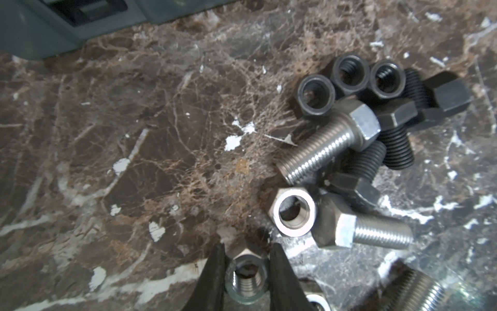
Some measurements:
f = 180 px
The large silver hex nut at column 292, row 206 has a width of 2.5 centimetres.
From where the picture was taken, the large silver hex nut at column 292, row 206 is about 10.2 centimetres away.
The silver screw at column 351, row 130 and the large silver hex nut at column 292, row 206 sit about 4.9 centimetres from each other.
